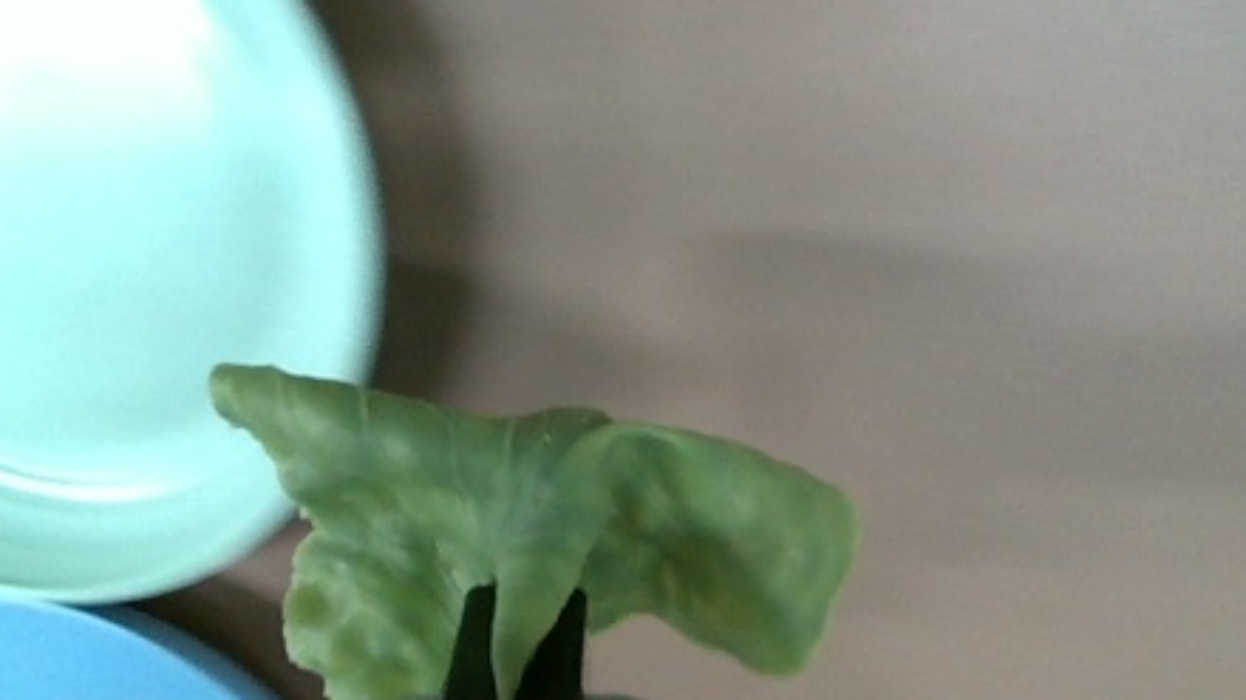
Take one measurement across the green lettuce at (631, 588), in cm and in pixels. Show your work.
True size ≈ 7.9 cm
Edge pixels: (300, 545), (828, 614)
Size in pixels = √((828 − 300)² + (614 − 545)²) = 532 px
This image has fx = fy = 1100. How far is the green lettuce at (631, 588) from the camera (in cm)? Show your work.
Distance = focal length × true size / size in pixels = 1100 × 7.9 / 532 = 16.3 cm
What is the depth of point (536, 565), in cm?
14.6
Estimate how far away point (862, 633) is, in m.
0.261
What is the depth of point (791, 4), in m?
0.224
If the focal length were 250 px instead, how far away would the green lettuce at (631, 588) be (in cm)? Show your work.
Distance = focal length × true size / size in pixels = 250 × 7.9 / 532 = 3.7 cm
